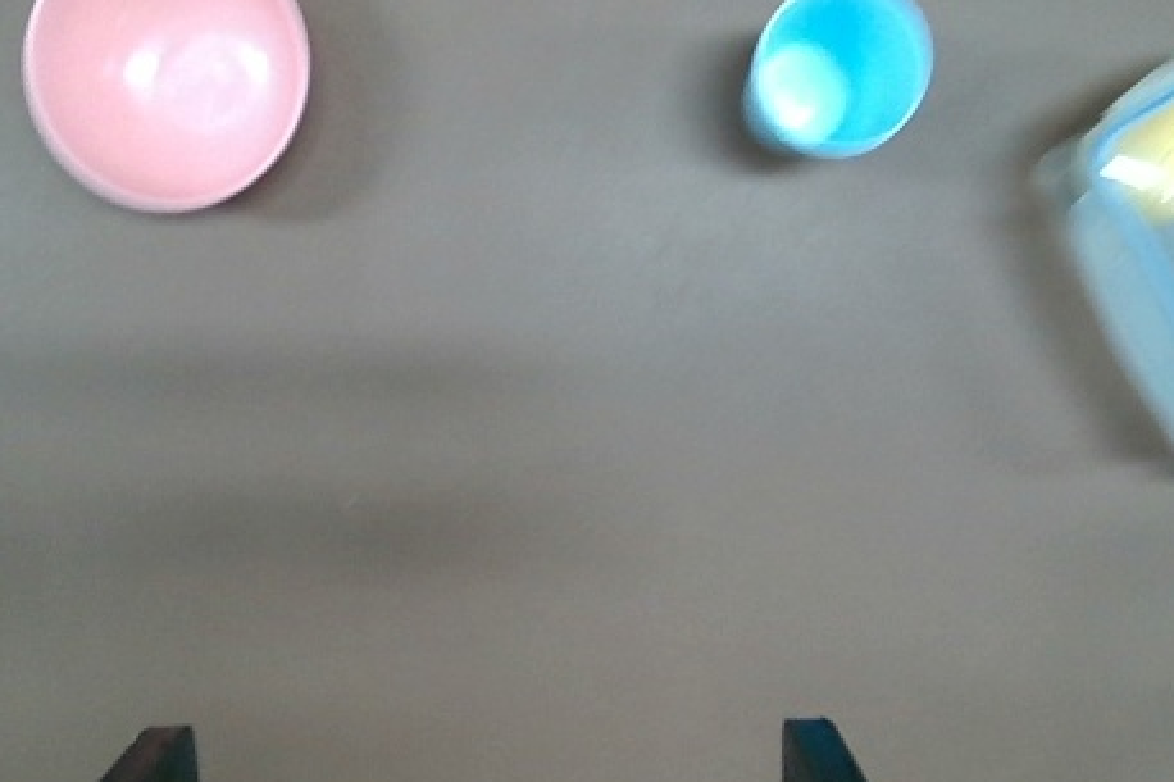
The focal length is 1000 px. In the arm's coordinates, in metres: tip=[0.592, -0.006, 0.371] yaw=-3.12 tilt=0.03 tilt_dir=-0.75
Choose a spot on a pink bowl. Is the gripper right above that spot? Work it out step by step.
Pink bowl: pixel (162, 37)
Going straight down, the gripper lands at: (550, 420)
Error right in the picture: about -0.192 m
Error up in the picture: about 0.199 m
Picture right, in the arm's axes = (cos(yaw), sin(yaw)) = (cos(-3.12), sin(-3.12)) = (-1.000, -0.022)
Picture up, in the arm's axes = (-sin(yaw), cos(yaw)) = (0.022, -1.000)
Move = error right * picture right + error up * picture up = -0.192 * (-1.000, -0.022) + 0.199 * (0.022, -1.000) = (0.196, -0.195) m
Target = tip + move = (0.592, -0.006) + (0.196, -0.195) = (0.788, -0.201) m
Length of the move = sqrt(0.196^2 + (-0.195)^2) = 0.276 m
Lined up (within 0.02 m)? 0.276 >= 0.02, so no
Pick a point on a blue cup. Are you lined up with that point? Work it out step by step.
Blue cup: pixel (847, 55)
Going straight down, the gripper lands at: (550, 420)
Error right in the picture: about 0.154 m
Error up in the picture: about 0.187 m
Picture right, in the arm's axes = (cos(yaw), sin(yaw)) = (cos(-3.12), sin(-3.12)) = (-1.000, -0.022)
Picture up, in the arm's axes = (-sin(yaw), cos(yaw)) = (0.022, -1.000)
Move = error right * picture right + error up * picture up = 0.154 * (-1.000, -0.022) + 0.187 * (0.022, -1.000) = (-0.150, -0.190) m
Target = tip + move = (0.592, -0.006) + (-0.150, -0.190) = (0.442, -0.196) m
Length of the move = sqrt((-0.150)^2 + (-0.190)^2) = 0.242 m
Lined up (within 0.02 m)? 0.242 >= 0.02, so no
